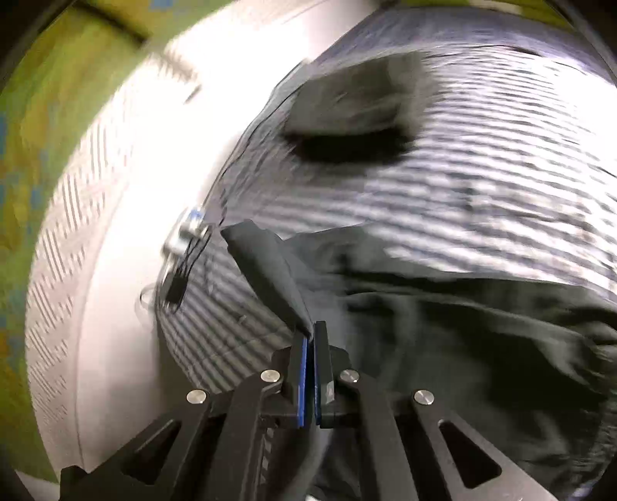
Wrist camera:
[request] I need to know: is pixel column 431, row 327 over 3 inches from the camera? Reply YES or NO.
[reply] YES
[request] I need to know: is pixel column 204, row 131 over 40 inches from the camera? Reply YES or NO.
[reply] NO
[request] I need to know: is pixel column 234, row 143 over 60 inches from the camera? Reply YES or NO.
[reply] NO
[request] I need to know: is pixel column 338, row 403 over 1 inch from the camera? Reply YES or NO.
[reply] YES
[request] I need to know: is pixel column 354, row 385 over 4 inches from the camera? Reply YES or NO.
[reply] NO
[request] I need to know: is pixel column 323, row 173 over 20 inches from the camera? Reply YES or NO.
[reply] NO
